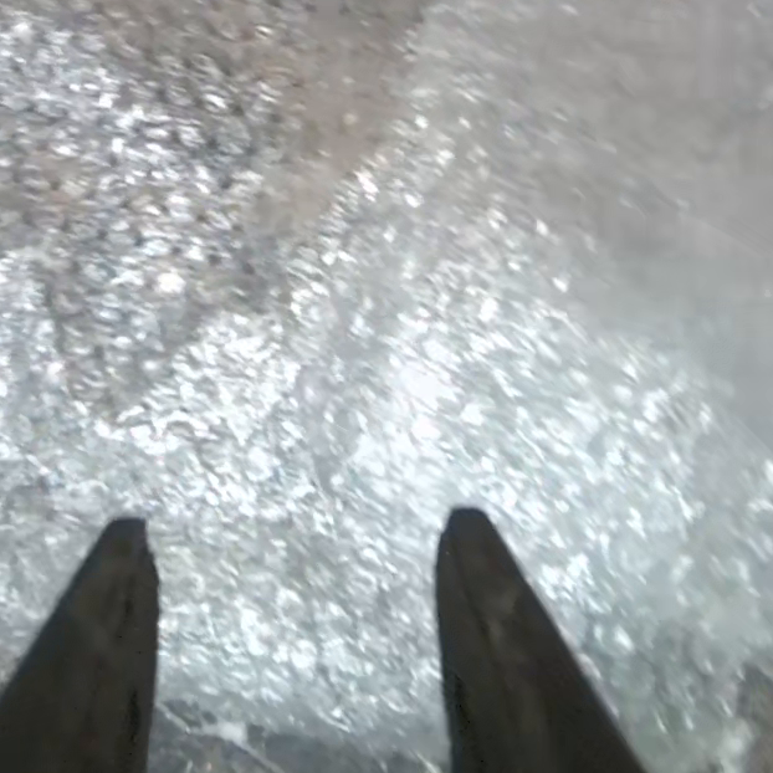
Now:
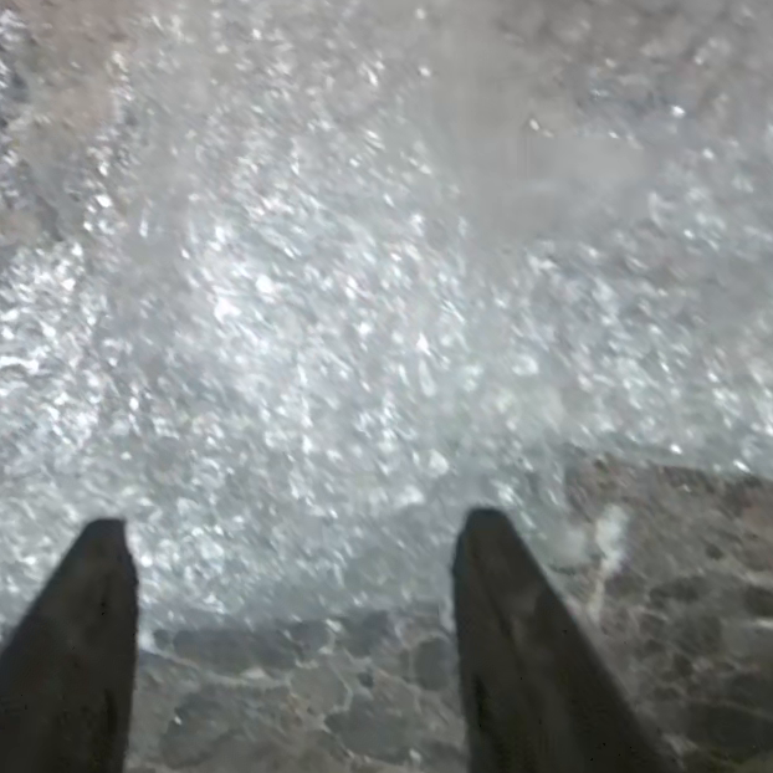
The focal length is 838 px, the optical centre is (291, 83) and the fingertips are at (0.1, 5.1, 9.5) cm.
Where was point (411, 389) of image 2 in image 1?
[611, 562]
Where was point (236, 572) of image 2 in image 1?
[370, 693]
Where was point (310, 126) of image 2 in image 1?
[560, 276]
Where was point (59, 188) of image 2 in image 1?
[272, 262]
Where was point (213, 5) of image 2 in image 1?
[486, 136]
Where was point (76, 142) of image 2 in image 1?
[302, 224]
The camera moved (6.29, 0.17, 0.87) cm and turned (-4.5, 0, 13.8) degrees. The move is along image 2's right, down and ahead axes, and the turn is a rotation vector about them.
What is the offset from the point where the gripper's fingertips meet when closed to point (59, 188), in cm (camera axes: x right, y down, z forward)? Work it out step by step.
Same point in image 1: (272, 262)
Lens distortion: small
With the camera's turn undone = (272, 262) rotated by (4.5, 0, -13.8) degrees = (307, 194)
Disparity in x = 307 - 59 = 248 px
Pixels from centre = 307 - 291 = 16 px
Depth = (focal length * move right - pixels from centre * move ahead) / disparity = (838 * 6.29 - 16 * 0.87) / 248 = (5271.02 - 13.92) / 248 = 5257.1 / 248 = 21.2 cm
Right of the camera ~ -5.9 cm
Down from the camera ~ 2.5 cm
Offset = (right, down, depth) - fingertips = (-5.9, 2.5, 21.2) - (0.1, 5.1, 9.5) = (-6.0, -2.6, 11.7) cm
Between the fingers? no
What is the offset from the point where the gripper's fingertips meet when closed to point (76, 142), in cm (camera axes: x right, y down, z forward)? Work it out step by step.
Same point in image 1: (302, 224)
Lens distortion: small
With the camera's turn undone = (302, 224) rotated by (4.5, 0, -13.8) degrees = (327, 151)
Disparity in x = 327 - 76 = 251 px
Pixels from centre = 327 - 291 = 36 px
Depth = (focal length * move right - pixels from centre * move ahead) / disparity = (838 * 6.29 - 36 * 0.87) / 251 = (5271.02 - 31.32) / 251 = 5239.7 / 251 = 20.9 cm
Right of the camera = (x - centre x) * depth / focal length = (76 - 291) * 20.9 / 838 = -5.4 cm
Down from the camera = (y - centre y) * depth / focal length = (142 - 83) * 20.9 / 838 = 1.5 cm
Offset = (right, down, depth) - fingertips = (-5.4, 1.5, 20.9) - (0.1, 5.1, 9.5) = (-5.5, -3.6, 11.4) cm
Between the fingers? no
